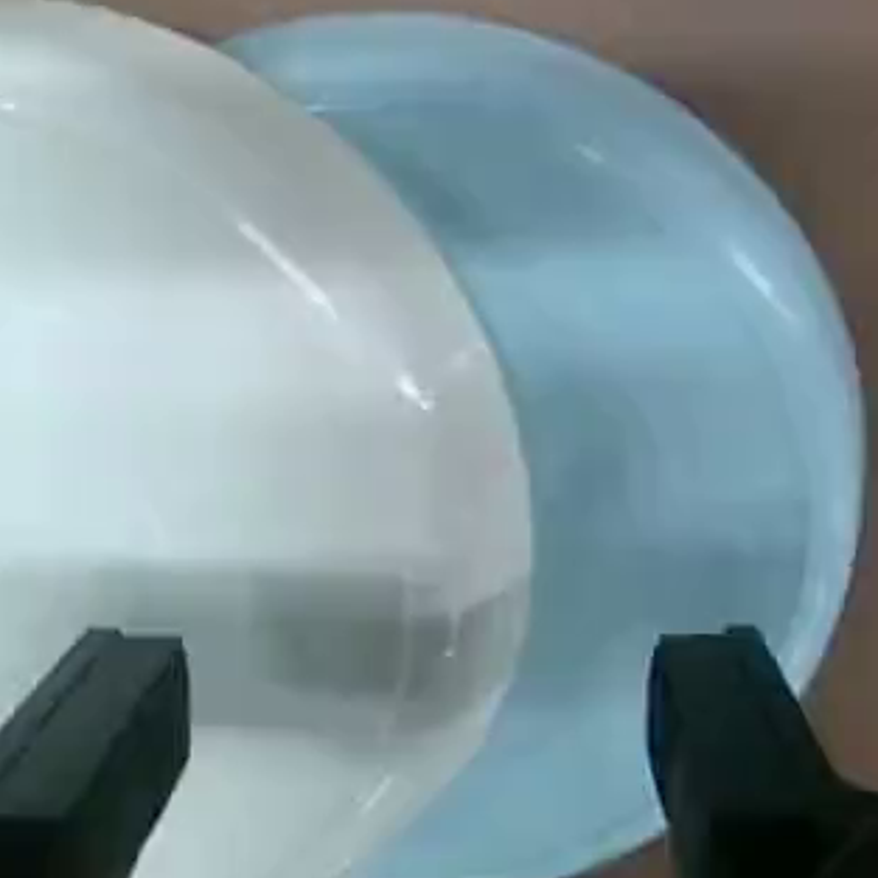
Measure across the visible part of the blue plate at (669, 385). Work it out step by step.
Actual span ≈ 16.2 cm
Opposite edges: (522, 33), (618, 857)
Span in pixels = sqrt((618 - 522)^2 + (857 - 33)^2) = 830 px
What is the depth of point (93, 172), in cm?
15.8
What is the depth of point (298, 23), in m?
0.194
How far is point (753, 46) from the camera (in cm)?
19.5
